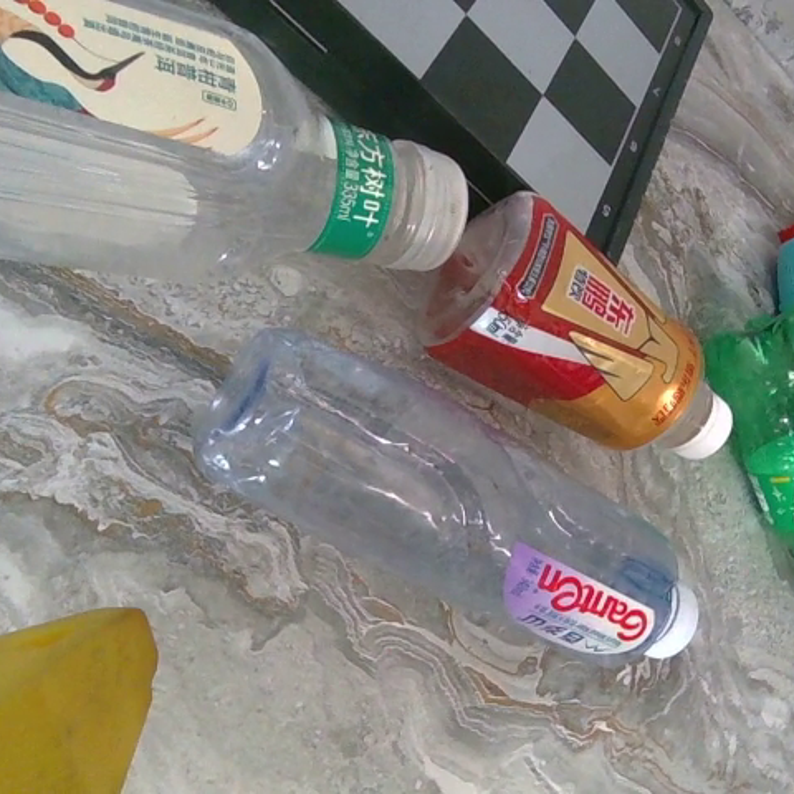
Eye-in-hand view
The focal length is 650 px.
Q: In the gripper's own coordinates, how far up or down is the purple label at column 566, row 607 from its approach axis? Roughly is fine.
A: 7 centimetres down
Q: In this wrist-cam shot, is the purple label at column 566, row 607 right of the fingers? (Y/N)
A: Y
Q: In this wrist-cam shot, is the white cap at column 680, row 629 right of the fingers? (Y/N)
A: Y
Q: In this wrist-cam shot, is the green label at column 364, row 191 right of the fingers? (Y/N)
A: N
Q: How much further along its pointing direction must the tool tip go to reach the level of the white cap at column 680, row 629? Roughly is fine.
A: 11 centimetres
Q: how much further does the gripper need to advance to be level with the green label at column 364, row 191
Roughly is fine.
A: 12 centimetres
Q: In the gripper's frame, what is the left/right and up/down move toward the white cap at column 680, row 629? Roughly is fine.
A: 7 centimetres right, 10 centimetres down
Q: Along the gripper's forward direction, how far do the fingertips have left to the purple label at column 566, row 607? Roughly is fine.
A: 8 centimetres
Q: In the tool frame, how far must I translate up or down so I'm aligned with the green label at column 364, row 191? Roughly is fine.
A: 5 centimetres up
